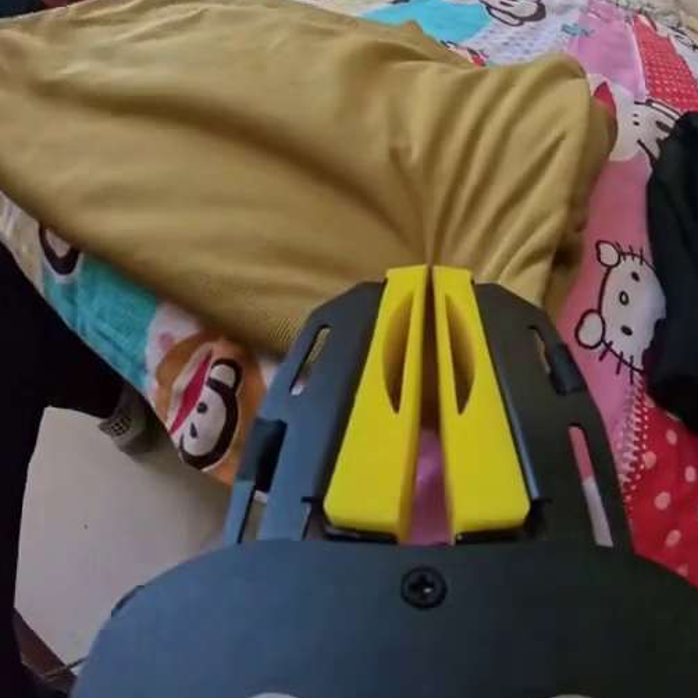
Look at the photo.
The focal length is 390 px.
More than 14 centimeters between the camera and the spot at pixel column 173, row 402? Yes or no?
Yes.
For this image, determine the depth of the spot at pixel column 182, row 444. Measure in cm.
17.5 centimeters.
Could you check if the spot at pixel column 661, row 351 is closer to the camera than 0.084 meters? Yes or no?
No.
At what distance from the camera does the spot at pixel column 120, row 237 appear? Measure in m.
0.175 meters.
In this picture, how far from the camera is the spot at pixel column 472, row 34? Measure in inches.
14.2 inches.
